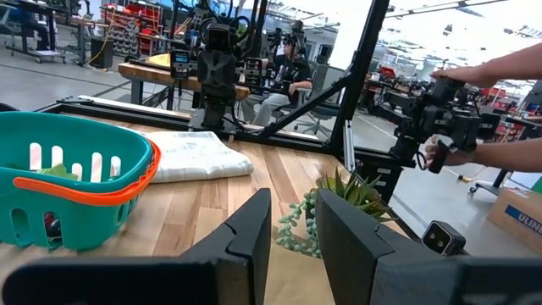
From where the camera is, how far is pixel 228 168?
530mm

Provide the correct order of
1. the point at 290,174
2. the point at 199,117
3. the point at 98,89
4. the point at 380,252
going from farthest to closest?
the point at 98,89 → the point at 199,117 → the point at 290,174 → the point at 380,252

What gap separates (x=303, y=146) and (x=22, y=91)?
394.4 cm

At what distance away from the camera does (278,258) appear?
0.349 m

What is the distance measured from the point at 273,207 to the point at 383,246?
0.417 metres

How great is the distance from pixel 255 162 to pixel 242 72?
0.202 m

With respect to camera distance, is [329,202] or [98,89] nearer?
[329,202]

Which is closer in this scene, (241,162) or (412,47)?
(241,162)

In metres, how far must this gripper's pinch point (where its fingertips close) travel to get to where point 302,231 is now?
0.332

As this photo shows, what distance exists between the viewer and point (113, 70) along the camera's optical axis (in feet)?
16.851

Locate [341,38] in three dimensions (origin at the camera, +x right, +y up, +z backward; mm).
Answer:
(1116, 1890, -4422)

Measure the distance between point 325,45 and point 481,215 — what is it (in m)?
3.243

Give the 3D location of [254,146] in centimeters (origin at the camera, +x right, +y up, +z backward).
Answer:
(-4.9, 2.2, -73.9)

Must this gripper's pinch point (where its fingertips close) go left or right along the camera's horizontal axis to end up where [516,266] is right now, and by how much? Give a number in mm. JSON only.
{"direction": "right", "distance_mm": 22}

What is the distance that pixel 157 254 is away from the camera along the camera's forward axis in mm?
318

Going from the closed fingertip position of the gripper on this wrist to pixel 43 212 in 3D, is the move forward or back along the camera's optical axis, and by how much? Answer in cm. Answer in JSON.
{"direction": "forward", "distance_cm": 14.7}

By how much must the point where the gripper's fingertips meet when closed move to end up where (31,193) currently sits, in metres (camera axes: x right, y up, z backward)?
(-0.227, -0.015, -0.134)

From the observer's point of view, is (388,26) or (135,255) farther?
(388,26)

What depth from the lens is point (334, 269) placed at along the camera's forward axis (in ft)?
0.275

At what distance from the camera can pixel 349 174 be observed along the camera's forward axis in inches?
27.71

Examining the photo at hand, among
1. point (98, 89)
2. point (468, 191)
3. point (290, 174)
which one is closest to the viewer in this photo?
point (290, 174)

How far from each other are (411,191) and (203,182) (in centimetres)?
321.3

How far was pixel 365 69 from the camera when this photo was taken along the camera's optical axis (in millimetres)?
737

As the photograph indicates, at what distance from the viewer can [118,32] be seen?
473.3cm

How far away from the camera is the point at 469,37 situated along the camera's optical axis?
453.8 centimetres

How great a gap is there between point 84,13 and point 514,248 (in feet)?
22.493

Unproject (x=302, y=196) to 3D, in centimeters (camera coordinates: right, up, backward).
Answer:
(5.8, -8.0, -53.1)
